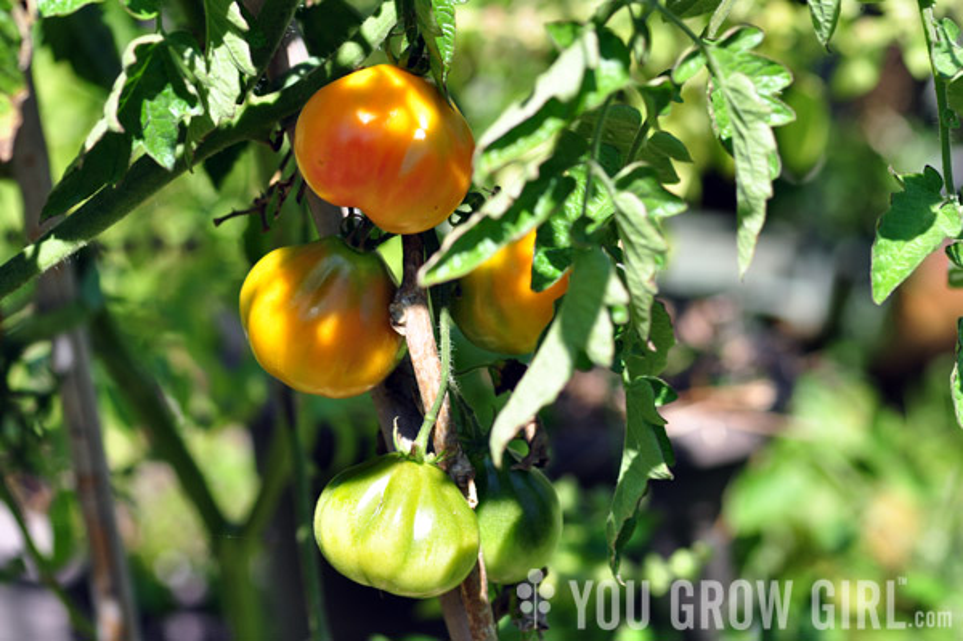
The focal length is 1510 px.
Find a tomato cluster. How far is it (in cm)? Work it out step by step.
Position in the image: (361, 344)
Edges: (352, 74), (438, 590)
Apparent size = √((438 - 352)² + (590 - 74)²) = 523 px
True size ≈ 20.5 cm
Distance = focal length · true size / apparent size = 1510 · 20.5 / 523 = 59.2 cm
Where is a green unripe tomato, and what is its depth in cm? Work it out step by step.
Position in the image: (397, 527)
Edges: (318, 498), (477, 555)
Apparent size = √((477 - 318)² + (555 - 498)²) = 169 px
True size ≈ 6.5 cm
Distance = focal length · true size / apparent size = 1510 · 6.5 / 169 = 58.1 cm
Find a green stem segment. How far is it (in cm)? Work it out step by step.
Position in the image: (442, 384)
Edges: (421, 458), (446, 307)
Apparent size = √((446 - 421)² + (458 - 307)²) = 153 px
True size ≈ 5.9 cm
Distance = focal length · true size / apparent size = 1510 · 5.9 / 153 = 58.2 cm
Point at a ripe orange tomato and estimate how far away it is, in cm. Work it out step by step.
Position in the image: (386, 148)
Edges: (304, 108), (467, 190)
Apparent size = √((467 - 304)² + (190 - 108)²) = 182 px
True size ≈ 7.1 cm
Distance = focal length · true size / apparent size = 1510 · 7.1 / 182 = 58.9 cm
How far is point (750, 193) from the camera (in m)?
0.521
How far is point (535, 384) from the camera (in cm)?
49.1
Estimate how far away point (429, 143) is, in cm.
58.2
